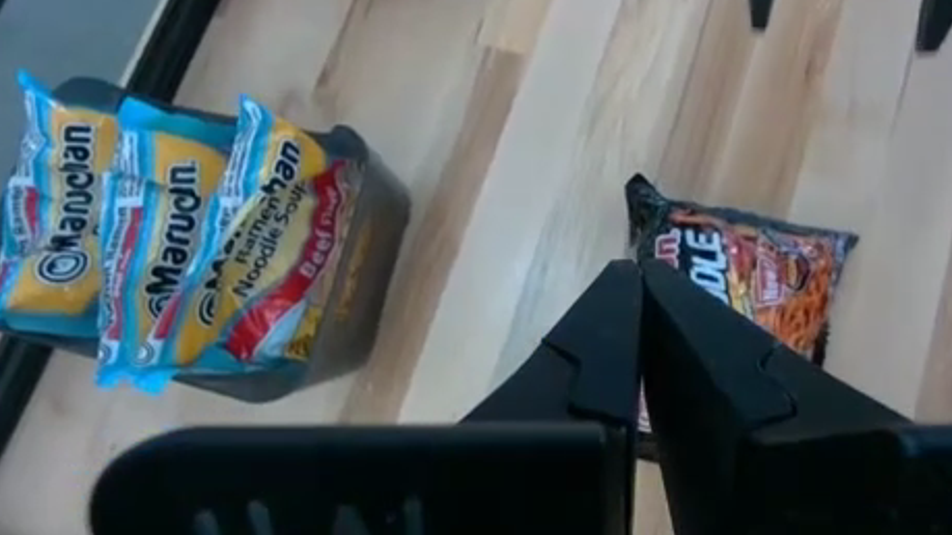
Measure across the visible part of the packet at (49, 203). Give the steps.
Physical span ≈ 11.5 cm
Edge pixels: (34, 333), (62, 104)
Apparent span = √((62 − 34)² + (333 − 104)²) = 231 px
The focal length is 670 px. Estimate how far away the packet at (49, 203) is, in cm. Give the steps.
Distance = focal length × physical span / apparent span = 670 × 11.5 / 231 = 33.4 cm
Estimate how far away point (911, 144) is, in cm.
38.3
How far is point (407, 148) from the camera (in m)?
0.421
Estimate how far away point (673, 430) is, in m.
0.083
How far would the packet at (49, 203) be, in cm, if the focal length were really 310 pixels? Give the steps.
Distance = focal length × physical span / apparent span = 310 × 11.5 / 231 = 15.4 cm
